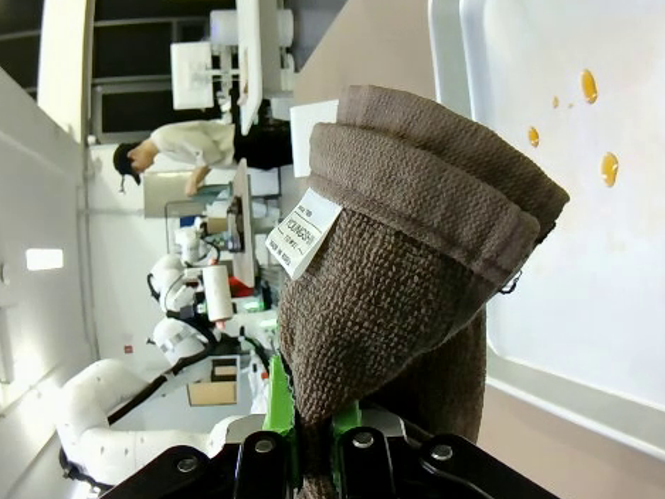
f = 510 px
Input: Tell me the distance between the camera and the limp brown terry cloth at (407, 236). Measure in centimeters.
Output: Around 10.9 centimeters
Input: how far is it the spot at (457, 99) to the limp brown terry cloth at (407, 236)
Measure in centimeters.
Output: Around 35.6 centimeters
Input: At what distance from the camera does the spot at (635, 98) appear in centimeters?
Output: Around 25.1 centimeters
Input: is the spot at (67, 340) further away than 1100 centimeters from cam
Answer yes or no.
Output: No
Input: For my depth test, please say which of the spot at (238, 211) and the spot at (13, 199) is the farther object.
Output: The spot at (13, 199)
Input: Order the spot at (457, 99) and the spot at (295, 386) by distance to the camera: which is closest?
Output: The spot at (295, 386)
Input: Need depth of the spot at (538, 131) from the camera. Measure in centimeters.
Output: Around 34.6 centimeters
